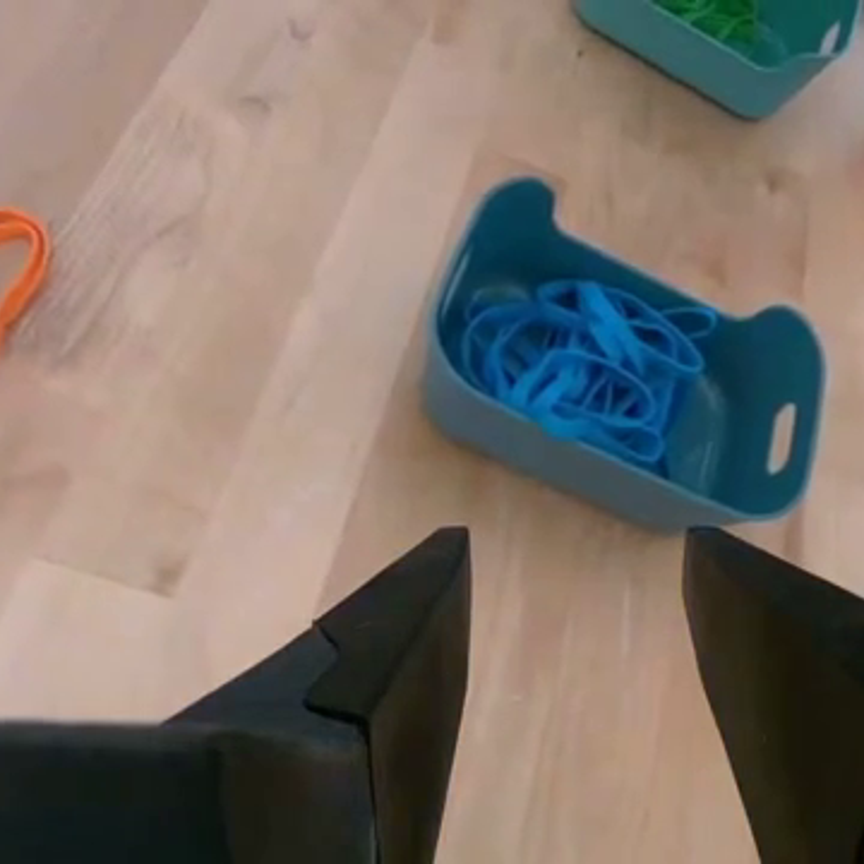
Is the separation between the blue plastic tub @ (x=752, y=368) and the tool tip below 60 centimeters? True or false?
true
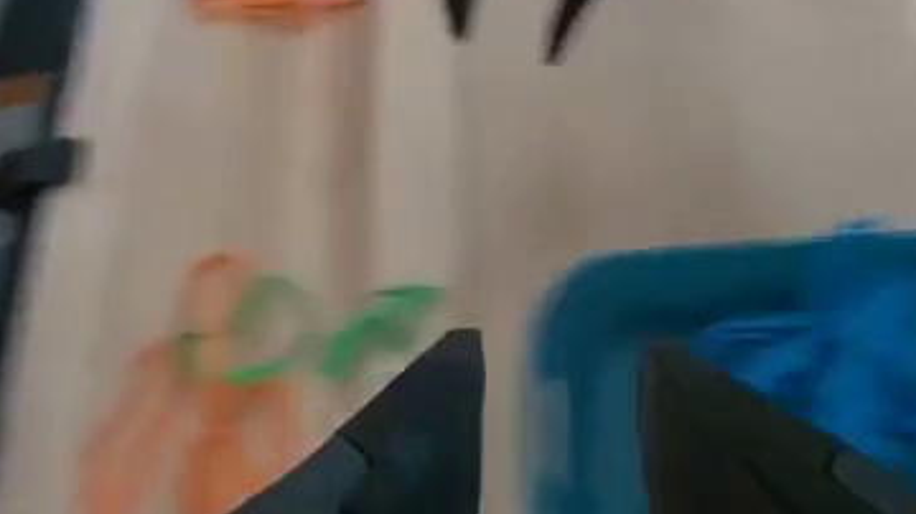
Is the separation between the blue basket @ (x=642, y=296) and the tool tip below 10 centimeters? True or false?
false
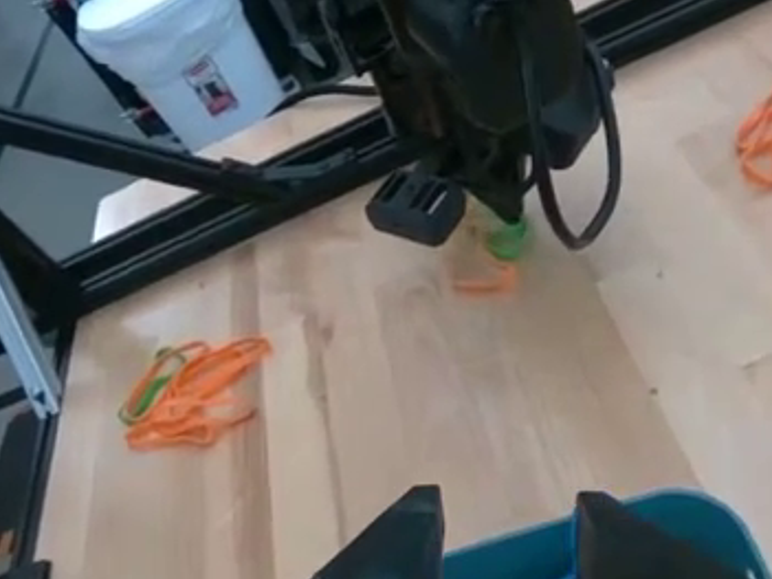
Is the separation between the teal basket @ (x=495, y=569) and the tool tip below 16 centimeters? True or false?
false
